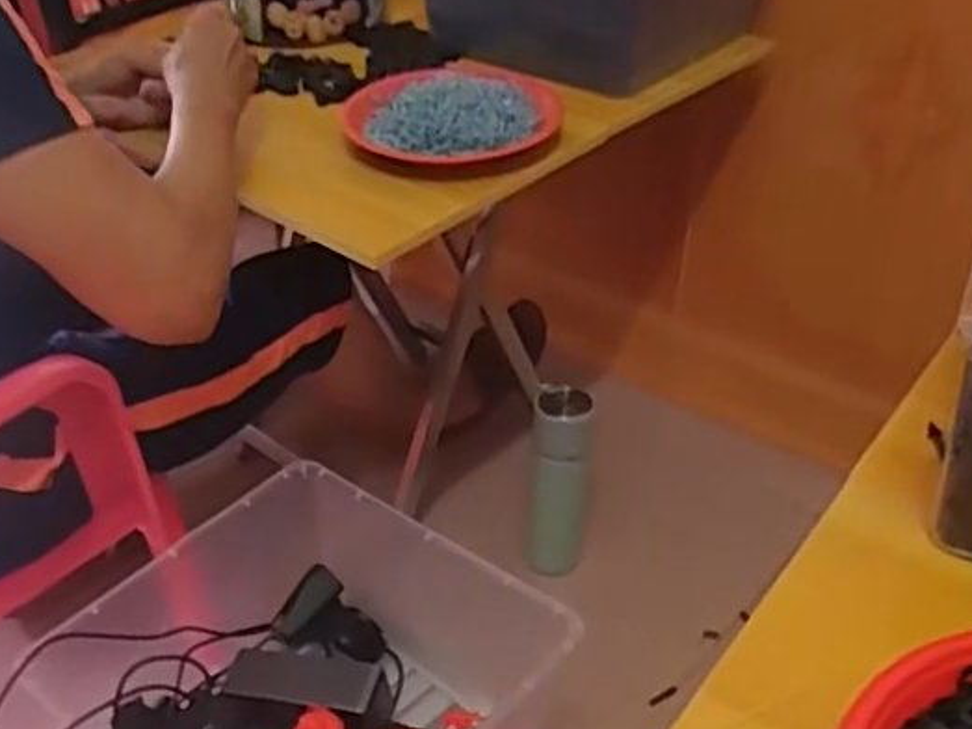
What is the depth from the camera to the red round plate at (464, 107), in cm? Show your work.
Edge pixels: (346, 137), (559, 98)
Physical span across the view ≈ 19.7 cm
Apparent span = √((559 − 346)² + (137 − 98)²) = 217 px
Focal length ≈ 1040 px
Depth = focal length × physical span ÷ apparent span = 1040 × 19.7 ÷ 217 = 94.4 cm
